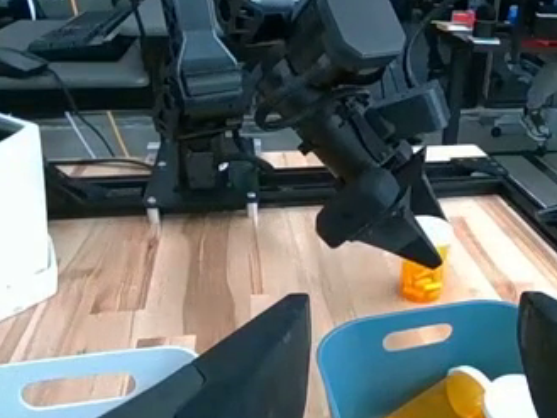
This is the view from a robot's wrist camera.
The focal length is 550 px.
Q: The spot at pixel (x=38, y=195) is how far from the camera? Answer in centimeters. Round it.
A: 48cm
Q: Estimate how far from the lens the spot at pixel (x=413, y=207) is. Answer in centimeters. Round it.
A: 44cm
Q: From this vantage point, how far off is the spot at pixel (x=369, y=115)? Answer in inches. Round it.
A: 16in
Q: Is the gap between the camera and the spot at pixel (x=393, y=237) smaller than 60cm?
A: yes
